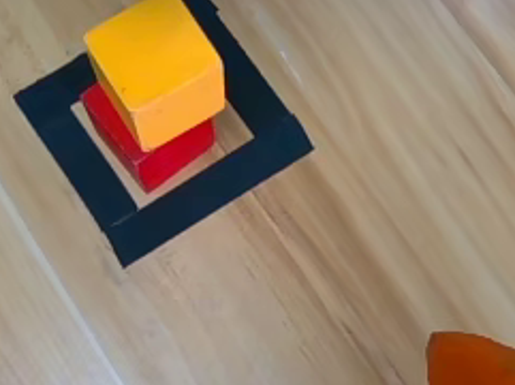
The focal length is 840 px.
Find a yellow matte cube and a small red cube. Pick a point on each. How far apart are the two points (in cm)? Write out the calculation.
Yellow matte cube: pixel (159, 65), depth ~ 30.7 cm
Small red cube: pixel (159, 170), depth ~ 37.1 cm
Gap in the image plane ~ 2.7 cm
Depth gap = 37.1 - 30.7 = 6.4 cm
Straight-line distance = sqrt(gap in the image plane**2 + depth gap**2) = sqrt(2.7**2 + 6.4**2) = 6.9 cm
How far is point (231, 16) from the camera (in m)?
0.395
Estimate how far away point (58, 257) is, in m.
0.385
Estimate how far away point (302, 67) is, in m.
0.387
